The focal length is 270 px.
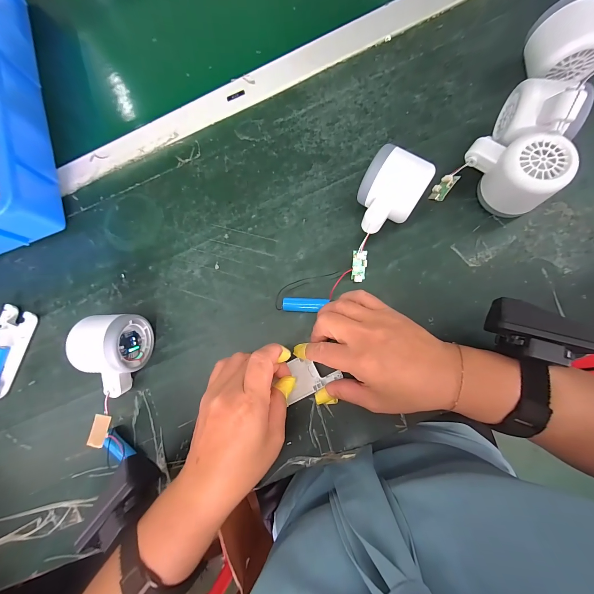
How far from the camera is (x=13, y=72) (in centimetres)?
32.5

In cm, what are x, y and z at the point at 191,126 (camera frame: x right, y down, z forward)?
(-13.2, -21.2, 34.2)

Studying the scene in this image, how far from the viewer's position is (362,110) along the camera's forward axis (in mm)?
319

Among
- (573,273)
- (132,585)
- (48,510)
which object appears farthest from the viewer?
(48,510)

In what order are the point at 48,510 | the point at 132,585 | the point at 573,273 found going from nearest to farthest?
the point at 132,585, the point at 573,273, the point at 48,510

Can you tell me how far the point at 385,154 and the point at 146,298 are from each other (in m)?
0.298

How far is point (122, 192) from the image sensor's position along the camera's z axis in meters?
0.342

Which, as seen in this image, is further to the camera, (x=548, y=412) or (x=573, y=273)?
(x=573, y=273)

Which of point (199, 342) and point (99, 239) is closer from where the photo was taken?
point (199, 342)

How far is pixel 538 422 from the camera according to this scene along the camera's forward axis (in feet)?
0.643

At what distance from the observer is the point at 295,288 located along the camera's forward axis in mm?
296

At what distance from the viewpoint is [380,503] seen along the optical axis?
23.1 centimetres

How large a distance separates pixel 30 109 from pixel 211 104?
212mm

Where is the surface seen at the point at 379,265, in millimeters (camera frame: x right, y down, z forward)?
(89, -34, 288)

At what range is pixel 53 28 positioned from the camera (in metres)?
0.441

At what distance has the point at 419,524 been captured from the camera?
0.698 feet

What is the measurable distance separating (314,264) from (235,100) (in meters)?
0.233

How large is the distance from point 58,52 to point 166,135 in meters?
0.312

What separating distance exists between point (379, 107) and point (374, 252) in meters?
0.174

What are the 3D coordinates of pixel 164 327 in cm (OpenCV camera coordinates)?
(-15.3, 3.5, 31.2)

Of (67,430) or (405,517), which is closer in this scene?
(405,517)

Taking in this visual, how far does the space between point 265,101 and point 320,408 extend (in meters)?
0.368

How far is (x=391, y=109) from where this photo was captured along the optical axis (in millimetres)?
313
